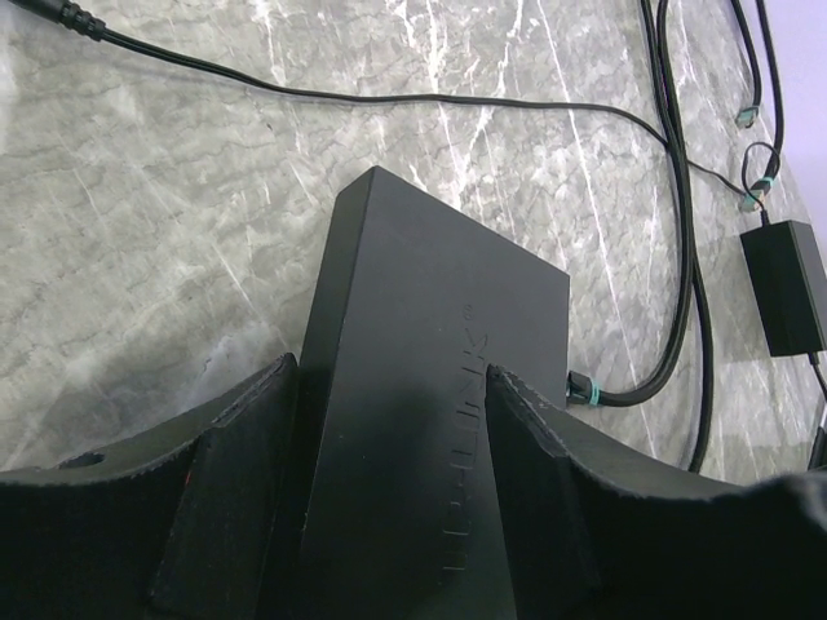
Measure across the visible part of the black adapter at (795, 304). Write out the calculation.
Actual size ≈ 10.3 cm
Opposite edges: (775, 223), (807, 352)
Apparent size = √((807 - 775)² + (352 - 223)²) = 133 px
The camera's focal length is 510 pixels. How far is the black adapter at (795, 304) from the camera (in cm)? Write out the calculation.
Depth = focal length · actual size / apparent size = 510 · 10.3 / 133 = 39.5 cm
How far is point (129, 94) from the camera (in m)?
0.143
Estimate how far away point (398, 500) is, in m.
0.138
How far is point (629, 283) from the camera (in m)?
0.290
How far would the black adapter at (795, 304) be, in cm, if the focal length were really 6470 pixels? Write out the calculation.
Depth = focal length · actual size / apparent size = 6470 · 10.3 / 133 = 501.1 cm
